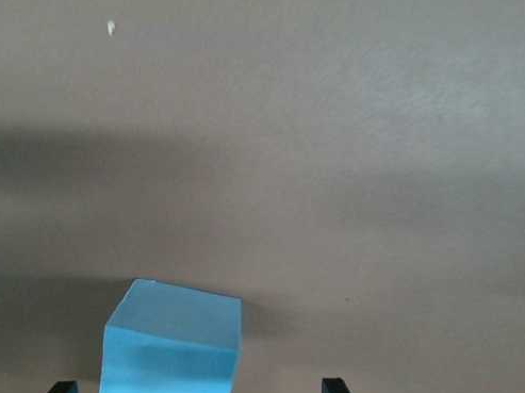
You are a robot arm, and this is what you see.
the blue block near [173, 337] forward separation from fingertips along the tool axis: 18 mm
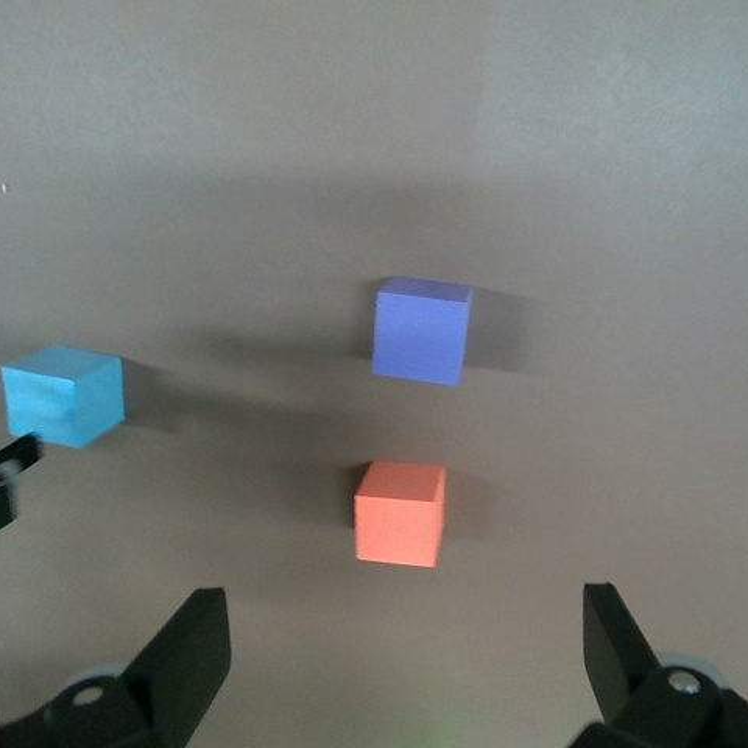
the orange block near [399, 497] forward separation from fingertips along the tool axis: 297 mm
